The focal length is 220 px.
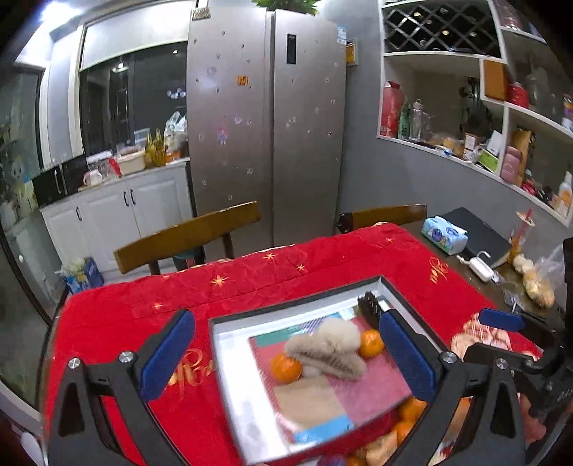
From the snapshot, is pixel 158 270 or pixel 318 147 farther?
pixel 318 147

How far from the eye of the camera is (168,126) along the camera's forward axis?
1229 mm

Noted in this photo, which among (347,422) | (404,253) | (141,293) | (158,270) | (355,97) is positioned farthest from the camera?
(355,97)

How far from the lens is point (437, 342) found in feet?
0.859

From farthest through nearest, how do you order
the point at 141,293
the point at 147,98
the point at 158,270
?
the point at 147,98
the point at 158,270
the point at 141,293

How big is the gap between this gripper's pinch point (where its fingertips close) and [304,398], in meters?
0.191

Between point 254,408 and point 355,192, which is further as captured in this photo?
point 355,192

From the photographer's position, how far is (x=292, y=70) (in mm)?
884

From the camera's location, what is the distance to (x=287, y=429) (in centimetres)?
19.4

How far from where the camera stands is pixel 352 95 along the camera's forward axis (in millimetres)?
1085

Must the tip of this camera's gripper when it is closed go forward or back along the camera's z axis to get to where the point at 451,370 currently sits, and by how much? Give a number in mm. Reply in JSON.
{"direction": "back", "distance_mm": 78}

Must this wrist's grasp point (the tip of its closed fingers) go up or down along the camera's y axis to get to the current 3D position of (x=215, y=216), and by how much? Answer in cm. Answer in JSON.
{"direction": "up", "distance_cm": 12.9}

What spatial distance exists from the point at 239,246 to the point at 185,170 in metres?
0.658

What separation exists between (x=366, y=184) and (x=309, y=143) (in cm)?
41.5

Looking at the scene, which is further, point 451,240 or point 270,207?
point 270,207

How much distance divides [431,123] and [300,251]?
1001 mm

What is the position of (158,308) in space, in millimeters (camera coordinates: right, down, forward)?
(-239, 117, 347)

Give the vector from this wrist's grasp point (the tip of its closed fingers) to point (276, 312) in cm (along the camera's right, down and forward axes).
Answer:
(-1.7, 6.9, 20.1)

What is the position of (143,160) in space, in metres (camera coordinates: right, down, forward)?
(-1.007, -0.596, 1.208)

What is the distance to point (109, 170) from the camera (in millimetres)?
1165

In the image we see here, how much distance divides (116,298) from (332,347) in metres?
0.429

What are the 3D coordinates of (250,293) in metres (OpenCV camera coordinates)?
(-0.067, 0.088, 0.398)

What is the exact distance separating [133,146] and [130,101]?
0.481 meters

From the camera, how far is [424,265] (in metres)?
0.467

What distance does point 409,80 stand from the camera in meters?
0.835

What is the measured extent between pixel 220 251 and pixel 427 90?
5.081ft

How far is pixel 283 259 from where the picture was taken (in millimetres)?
482
